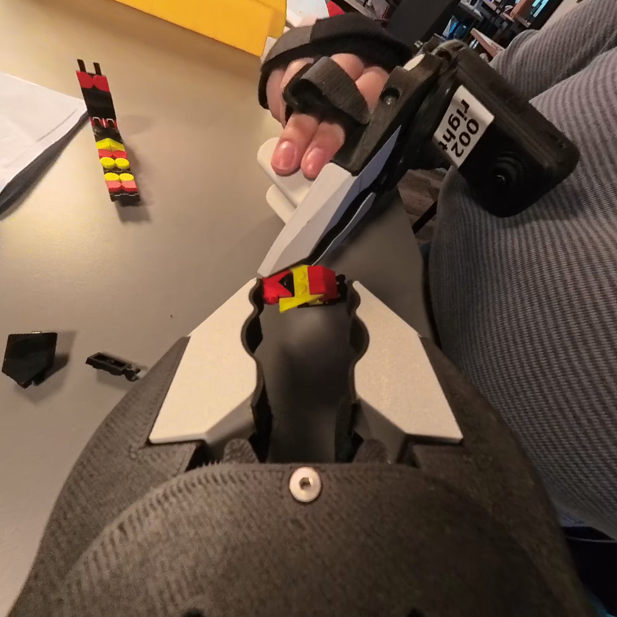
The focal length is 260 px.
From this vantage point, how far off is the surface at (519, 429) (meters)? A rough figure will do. 0.14 m.
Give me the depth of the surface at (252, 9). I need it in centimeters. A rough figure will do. 31 cm.
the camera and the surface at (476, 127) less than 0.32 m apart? Yes.
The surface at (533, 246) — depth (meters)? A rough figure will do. 0.15 m.
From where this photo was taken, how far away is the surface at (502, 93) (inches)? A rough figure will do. 6 in.
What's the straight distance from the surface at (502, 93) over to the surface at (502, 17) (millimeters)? 5623 mm.
